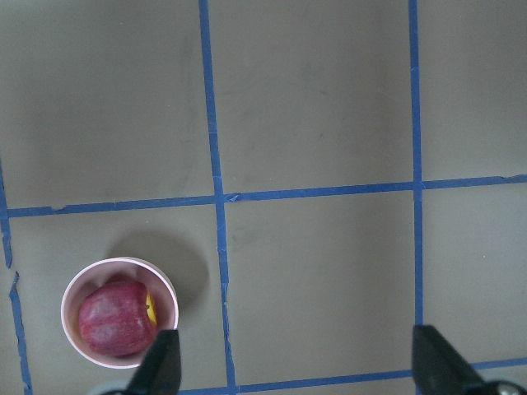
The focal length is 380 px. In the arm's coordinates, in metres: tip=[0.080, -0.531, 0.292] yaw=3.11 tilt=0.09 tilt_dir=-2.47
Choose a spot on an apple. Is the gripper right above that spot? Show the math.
Apple: at (118, 324)
Going straight down, the gripper lands at: (261, 236)
Error right in the image ≈ -0.148 m
Error up in the image ≈ -0.074 m
Image right, in the arm's axes = (cos(yaw), sin(yaw)) = (cos(3.11), sin(3.11)) = (-1.000, 0.032)
Image up, in the arm's axes = (-sin(yaw), cos(yaw)) = (-0.032, -1.000)
Move = error right × image right + error up × image up = -0.148 × (-1.000, 0.032) + (-0.074) × (-0.032, -1.000) = (0.150, 0.069) m
Goal = tip + move = (0.080, -0.531) + (0.150, 0.069) = (0.230, -0.462) m
Length of the move = √(0.150² + 0.069²) = 0.165 m
Lined up (within 0.02 m)? 0.165 ≥ 0.02, so no
